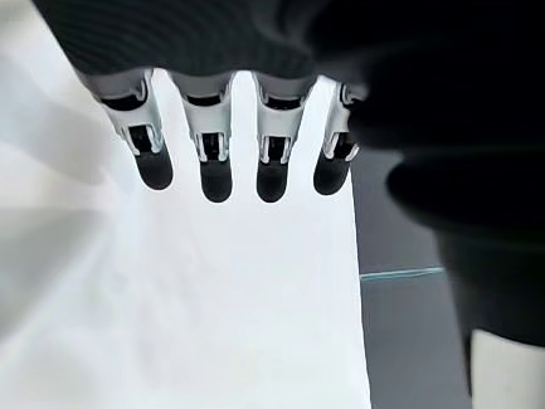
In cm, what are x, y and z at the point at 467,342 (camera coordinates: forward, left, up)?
(7.2, -3.6, -2.5)

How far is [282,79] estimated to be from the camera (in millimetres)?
92

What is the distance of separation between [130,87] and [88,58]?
0.02m

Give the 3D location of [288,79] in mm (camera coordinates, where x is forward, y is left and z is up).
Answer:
(92, -3, 27)

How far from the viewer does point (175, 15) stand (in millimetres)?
72

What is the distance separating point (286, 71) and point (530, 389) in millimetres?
72

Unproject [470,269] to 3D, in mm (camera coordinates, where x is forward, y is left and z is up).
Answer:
(64, -31, -11)

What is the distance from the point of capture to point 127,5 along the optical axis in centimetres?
7.1

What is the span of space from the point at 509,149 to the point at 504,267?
0.02 metres

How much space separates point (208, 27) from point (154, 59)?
0.02 m

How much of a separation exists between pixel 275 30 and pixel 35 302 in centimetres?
12.1

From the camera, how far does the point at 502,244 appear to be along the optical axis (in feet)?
0.19

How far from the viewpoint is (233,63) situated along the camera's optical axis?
0.09 meters

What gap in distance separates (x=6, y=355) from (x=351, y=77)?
13.4cm

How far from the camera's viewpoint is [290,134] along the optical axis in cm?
14.3

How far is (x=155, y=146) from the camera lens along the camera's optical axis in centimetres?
13.2

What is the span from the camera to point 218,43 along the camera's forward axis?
7.9cm

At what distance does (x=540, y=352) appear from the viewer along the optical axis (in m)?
0.06
